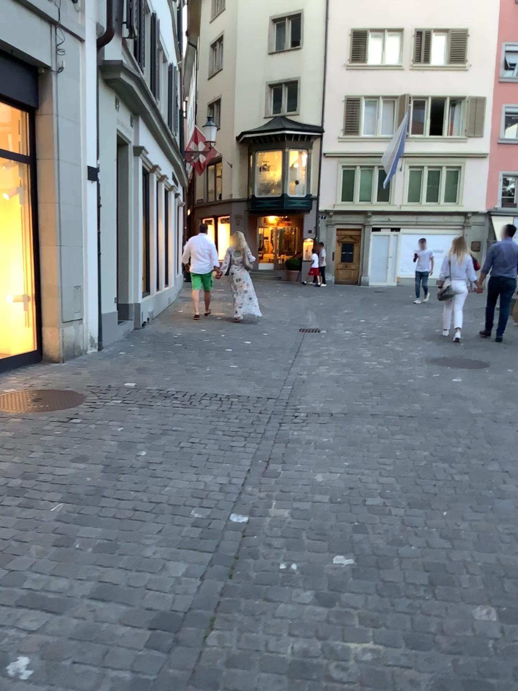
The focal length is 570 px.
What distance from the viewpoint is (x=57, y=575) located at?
7.64 ft

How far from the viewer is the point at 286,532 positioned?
2758 millimetres

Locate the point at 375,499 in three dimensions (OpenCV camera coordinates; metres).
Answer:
(0.64, 0.88, 3.10)

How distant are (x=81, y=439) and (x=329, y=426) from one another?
71.3 inches

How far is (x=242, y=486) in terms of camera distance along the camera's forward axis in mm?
3291

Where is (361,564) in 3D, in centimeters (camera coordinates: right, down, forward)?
(44, 97, 244)

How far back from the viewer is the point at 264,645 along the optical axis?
195 cm

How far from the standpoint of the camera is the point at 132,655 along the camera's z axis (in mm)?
1893

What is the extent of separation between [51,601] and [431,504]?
191 centimetres

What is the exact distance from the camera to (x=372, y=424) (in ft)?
14.5

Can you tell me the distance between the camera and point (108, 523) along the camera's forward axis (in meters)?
2.76

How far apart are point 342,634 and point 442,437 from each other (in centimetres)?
238

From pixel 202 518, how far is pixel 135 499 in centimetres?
41

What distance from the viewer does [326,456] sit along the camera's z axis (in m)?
3.75

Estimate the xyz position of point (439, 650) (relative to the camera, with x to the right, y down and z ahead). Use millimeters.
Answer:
(613, 1054, 1924)

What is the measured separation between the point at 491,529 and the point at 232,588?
4.31 ft

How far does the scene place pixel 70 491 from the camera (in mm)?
3102
